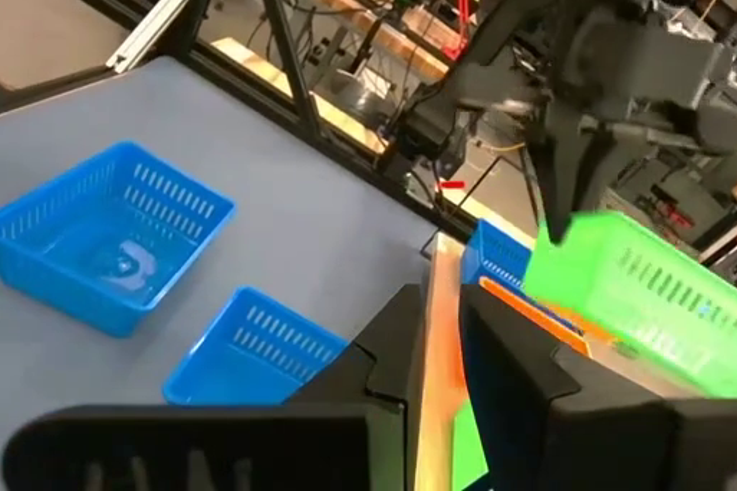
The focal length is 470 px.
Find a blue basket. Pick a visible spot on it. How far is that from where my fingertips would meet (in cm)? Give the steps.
Where the fingertips would meet: at (453, 307), depth ~ 10.9 cm
Blue basket: at (99, 239), depth ~ 38.5 cm
Ahead = object depth - fingertip depth = 38.5 - 10.9 = 27.6 cm
Right of the fingertips ~ -26.7 cm
Down from the fingertips ~ -0.9 cm
Total distance = sqrt(ahead**2 + right**2 + down**2) = sqrt(27.6**2 + (-26.7)**2 + (-0.9)**2) = 38.4 cm
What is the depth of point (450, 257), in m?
0.612
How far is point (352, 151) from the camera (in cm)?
73.5
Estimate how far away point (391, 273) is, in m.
0.589
